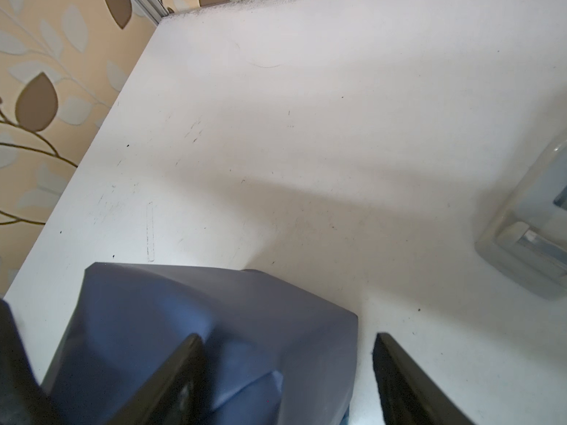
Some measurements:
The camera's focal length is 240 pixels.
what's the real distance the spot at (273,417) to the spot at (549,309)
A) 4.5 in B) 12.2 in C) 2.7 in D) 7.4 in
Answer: D
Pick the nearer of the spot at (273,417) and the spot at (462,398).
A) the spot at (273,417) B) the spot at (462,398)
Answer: A
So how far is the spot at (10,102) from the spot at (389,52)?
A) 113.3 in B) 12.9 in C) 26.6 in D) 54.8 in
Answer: C
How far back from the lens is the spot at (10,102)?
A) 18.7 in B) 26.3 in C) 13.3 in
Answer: A
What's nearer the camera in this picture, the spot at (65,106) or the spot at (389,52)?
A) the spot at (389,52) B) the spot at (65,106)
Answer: A
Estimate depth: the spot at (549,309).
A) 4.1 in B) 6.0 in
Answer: B
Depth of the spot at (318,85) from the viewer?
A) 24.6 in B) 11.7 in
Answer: B
